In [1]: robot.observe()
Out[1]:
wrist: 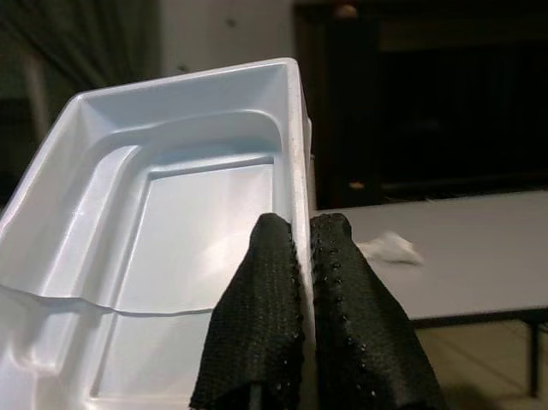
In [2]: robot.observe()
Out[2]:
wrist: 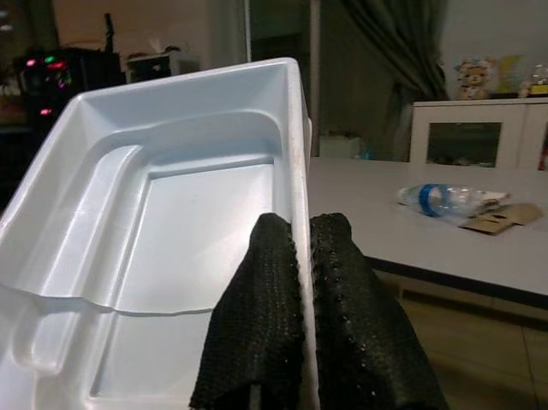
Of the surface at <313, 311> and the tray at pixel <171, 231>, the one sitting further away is the tray at pixel <171, 231>.
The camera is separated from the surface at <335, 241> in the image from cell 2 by 7.5 cm.
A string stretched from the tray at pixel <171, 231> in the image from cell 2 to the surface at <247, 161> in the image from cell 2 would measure 4.2 cm.
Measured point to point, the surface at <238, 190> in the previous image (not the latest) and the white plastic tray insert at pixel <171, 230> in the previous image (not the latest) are 3.0 cm apart.
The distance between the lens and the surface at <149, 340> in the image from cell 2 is 11.0 cm.
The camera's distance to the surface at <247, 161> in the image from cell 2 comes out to 14.7 cm.
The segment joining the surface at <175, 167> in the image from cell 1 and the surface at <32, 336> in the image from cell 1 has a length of 7.9 cm.
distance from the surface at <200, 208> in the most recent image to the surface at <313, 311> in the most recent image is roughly 7.7 cm
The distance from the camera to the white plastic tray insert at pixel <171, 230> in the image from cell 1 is 13.5 cm.
